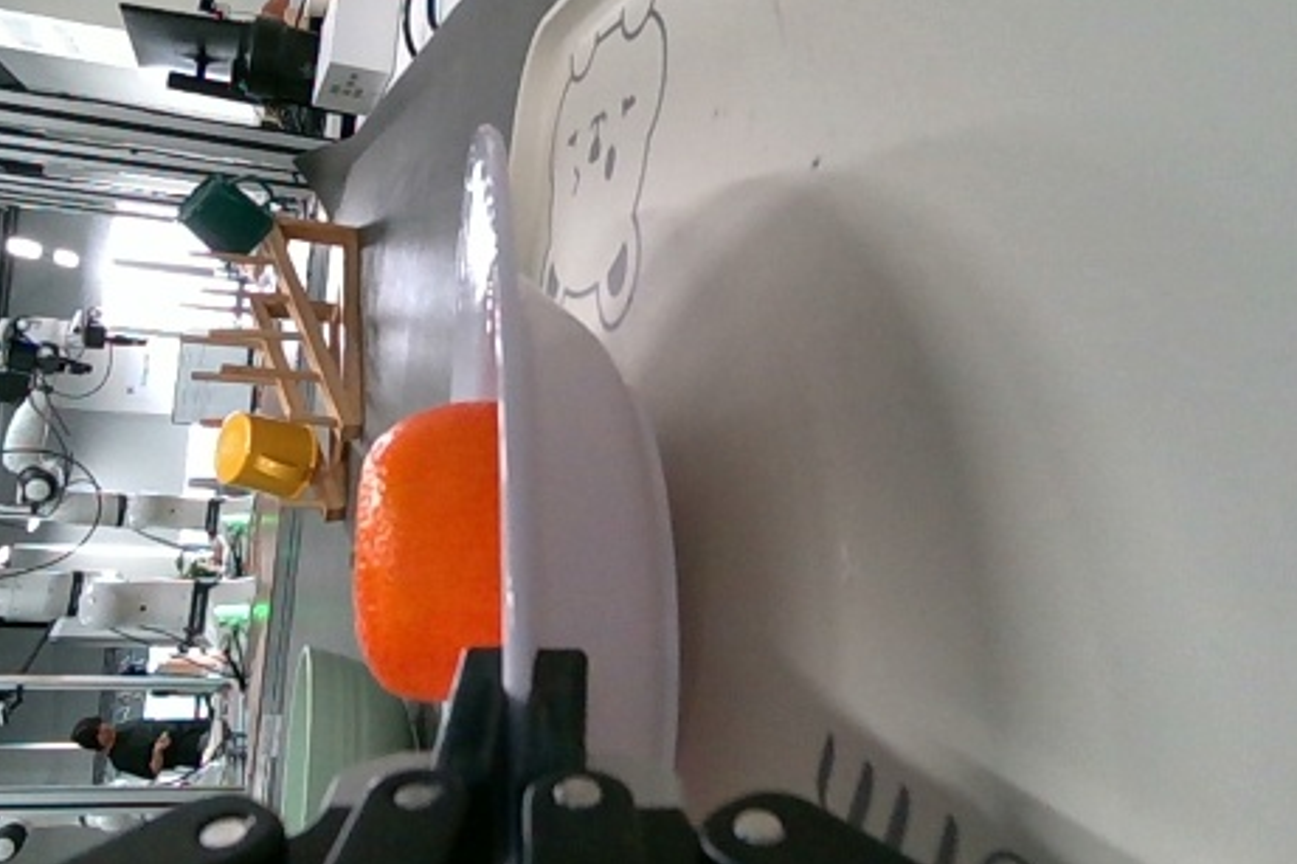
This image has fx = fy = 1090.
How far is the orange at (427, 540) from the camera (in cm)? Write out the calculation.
Physical size ≈ 5.9 cm
Opposite edges: (427, 412), (427, 699)
Size in the image = 699 - 412 = 287 px
Distance from the camera = focal length × physical size / size in the image = 1090 × 5.9 / 287 = 22.4 cm
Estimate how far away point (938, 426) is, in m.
0.161
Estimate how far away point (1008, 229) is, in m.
0.151
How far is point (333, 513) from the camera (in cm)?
92.8
